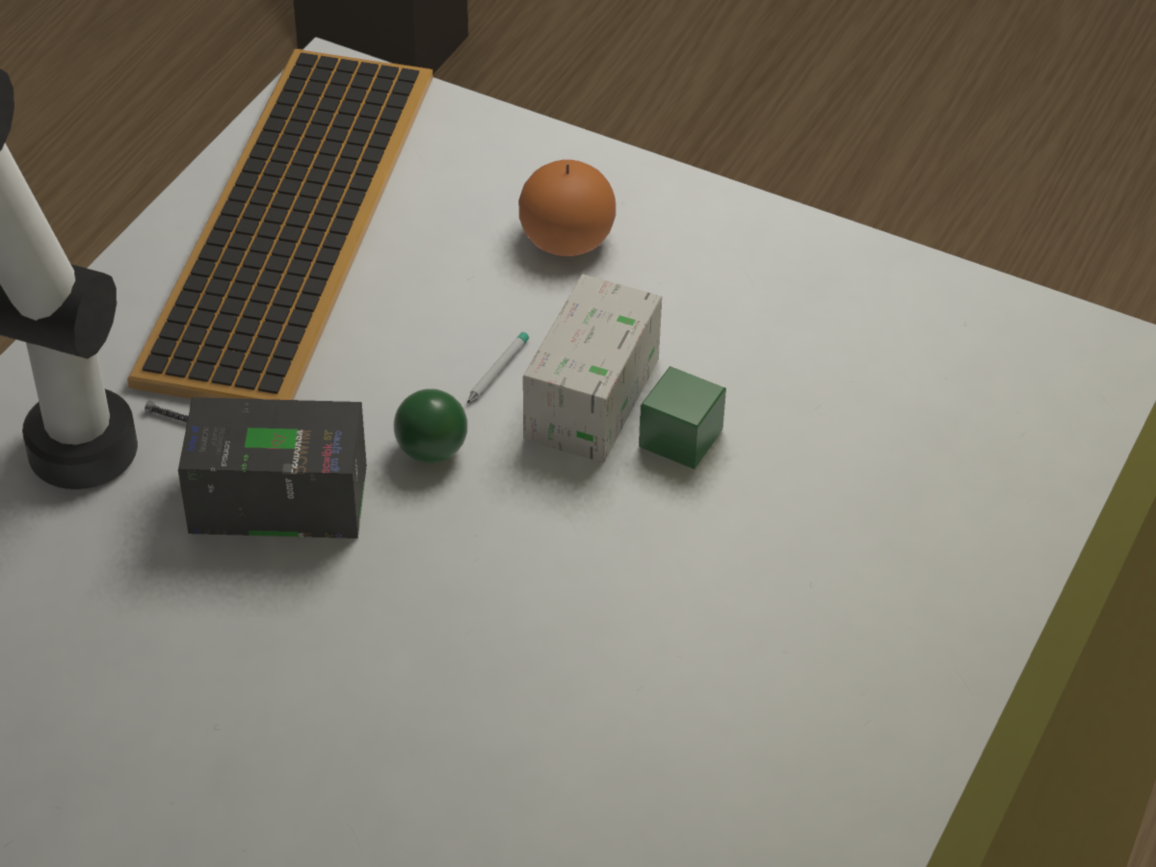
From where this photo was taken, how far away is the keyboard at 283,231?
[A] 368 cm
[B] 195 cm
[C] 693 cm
[B]
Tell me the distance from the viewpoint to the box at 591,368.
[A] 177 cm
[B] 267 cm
[A]
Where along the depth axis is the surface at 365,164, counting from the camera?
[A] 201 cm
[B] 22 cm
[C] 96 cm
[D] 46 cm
[A]
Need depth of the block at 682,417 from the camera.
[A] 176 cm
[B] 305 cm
[A]
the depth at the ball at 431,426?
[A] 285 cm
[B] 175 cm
[B]
